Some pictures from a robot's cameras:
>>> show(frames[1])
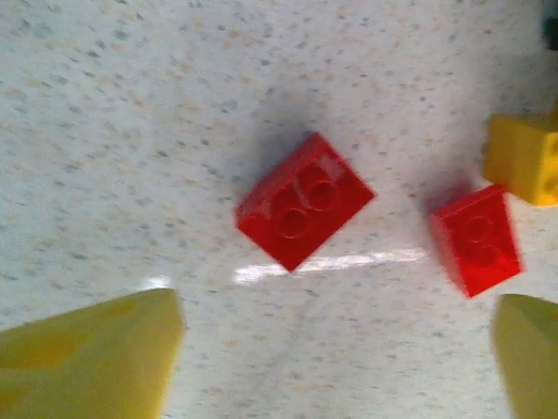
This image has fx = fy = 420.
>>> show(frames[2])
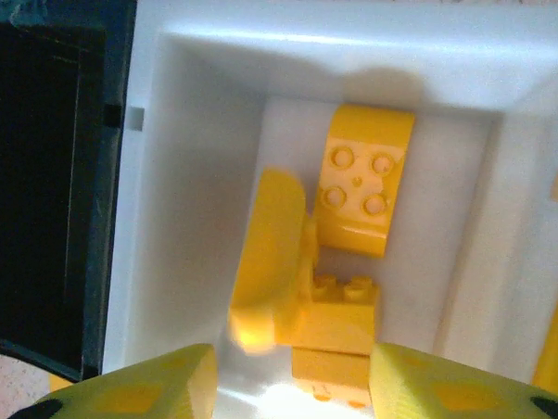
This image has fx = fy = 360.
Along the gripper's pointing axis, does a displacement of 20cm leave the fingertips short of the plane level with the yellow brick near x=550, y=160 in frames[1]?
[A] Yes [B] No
[B] No
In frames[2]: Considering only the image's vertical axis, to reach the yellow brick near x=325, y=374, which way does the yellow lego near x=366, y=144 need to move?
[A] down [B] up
[A] down
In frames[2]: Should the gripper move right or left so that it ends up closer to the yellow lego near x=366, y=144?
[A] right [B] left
[A] right
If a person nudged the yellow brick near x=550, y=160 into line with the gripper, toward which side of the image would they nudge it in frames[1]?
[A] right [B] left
[B] left
